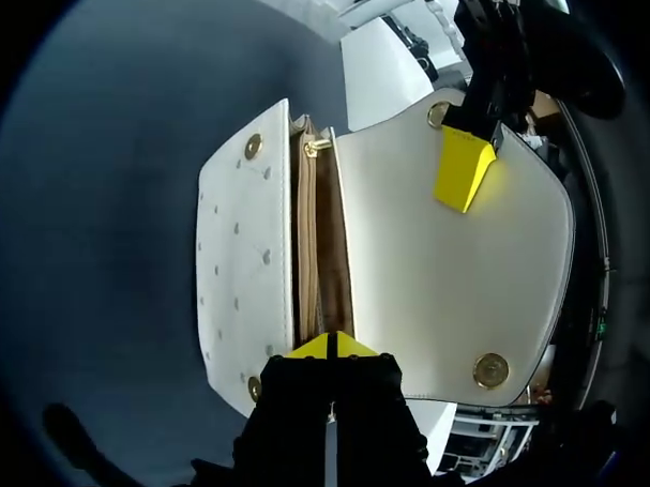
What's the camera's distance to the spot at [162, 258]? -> ~6.7in
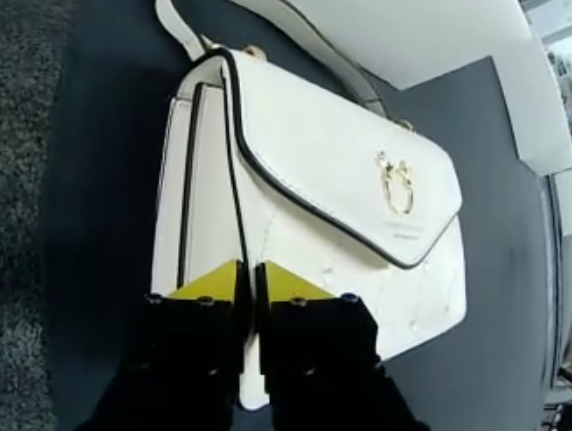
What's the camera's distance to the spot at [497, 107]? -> ~27.3in
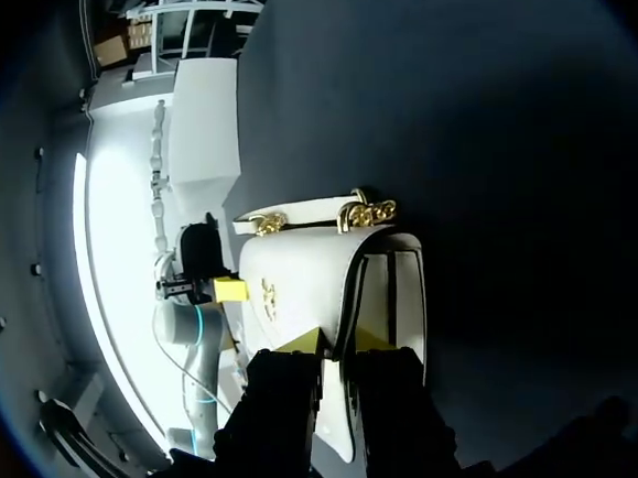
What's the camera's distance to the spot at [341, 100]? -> ~5.8in
